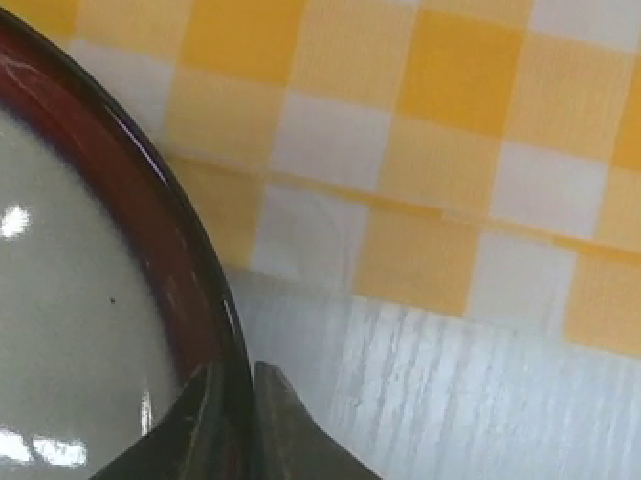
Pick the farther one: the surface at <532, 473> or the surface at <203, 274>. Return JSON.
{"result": "surface at <532, 473>"}
